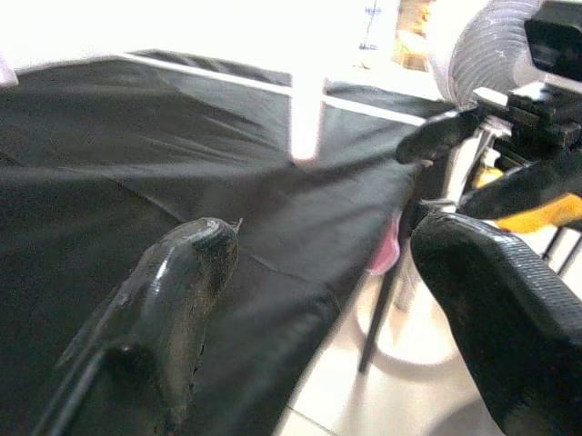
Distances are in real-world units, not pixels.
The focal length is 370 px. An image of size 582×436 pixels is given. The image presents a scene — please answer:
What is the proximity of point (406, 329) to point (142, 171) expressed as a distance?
0.917 meters

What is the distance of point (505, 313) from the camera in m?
0.066

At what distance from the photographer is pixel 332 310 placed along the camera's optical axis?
22.2 cm

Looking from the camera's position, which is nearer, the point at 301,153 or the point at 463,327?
the point at 463,327

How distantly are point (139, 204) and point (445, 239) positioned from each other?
25.1cm

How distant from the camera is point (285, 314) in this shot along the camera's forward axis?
0.209 m

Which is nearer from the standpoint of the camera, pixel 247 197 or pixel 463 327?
pixel 463 327

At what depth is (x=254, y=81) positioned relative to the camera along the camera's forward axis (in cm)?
63.3

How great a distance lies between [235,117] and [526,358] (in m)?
0.453

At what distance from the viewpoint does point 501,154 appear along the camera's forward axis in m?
0.243

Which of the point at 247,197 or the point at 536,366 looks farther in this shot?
the point at 247,197

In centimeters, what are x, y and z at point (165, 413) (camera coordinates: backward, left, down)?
(-6.4, 2.2, 3.4)

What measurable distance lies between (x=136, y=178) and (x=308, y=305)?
19.4 cm

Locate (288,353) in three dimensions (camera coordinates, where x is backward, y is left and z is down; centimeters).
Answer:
(-19.1, 0.3, 7.1)

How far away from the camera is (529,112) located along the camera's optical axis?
0.216 m

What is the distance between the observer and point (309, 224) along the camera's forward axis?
284mm

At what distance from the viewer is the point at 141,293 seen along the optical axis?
0.063 meters
